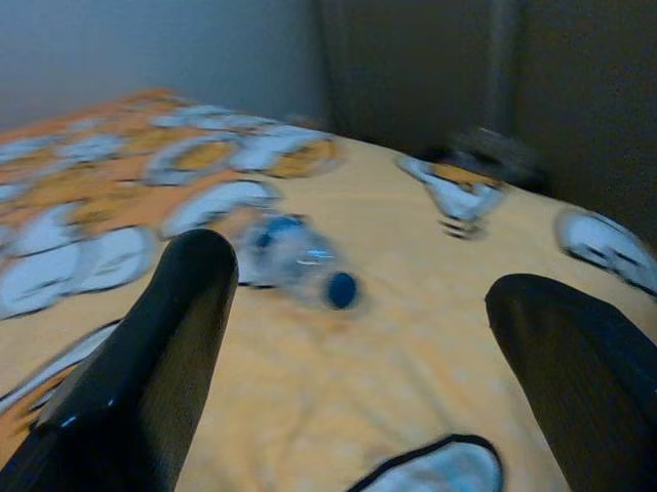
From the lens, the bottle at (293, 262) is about 0.37 meters away.
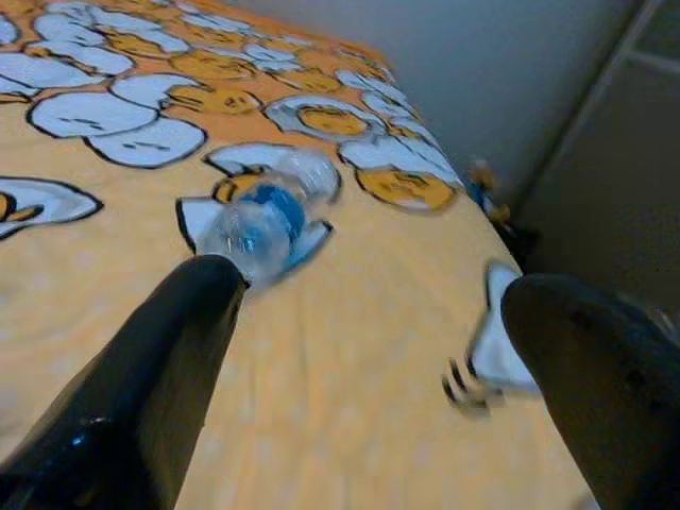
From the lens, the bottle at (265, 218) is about 0.32 meters away.
